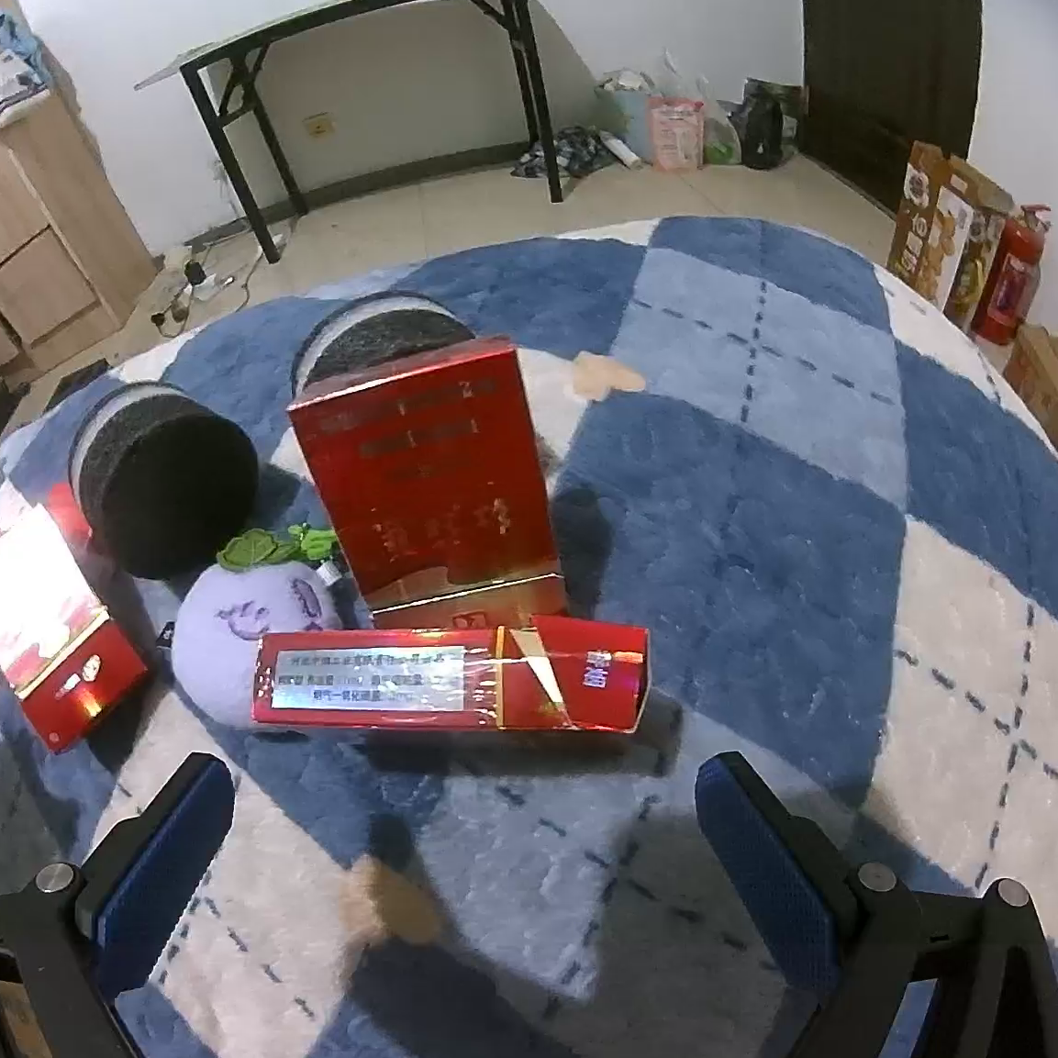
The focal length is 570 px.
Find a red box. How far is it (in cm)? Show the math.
Location: (417, 450)
Endpoints: (333, 523), (542, 471)
Apparent size = √((542 - 333)² + (523 - 471)²) = 215 px
Physical size ≈ 5.5 cm
Depth = focal length · physical size / apparent size = 570 · 5.5 / 215 = 14.6 cm
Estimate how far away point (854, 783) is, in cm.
13.3
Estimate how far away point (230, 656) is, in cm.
17.5
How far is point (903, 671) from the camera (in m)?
0.140
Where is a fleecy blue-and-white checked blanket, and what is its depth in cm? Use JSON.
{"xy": [438, 952], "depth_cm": 14.7}
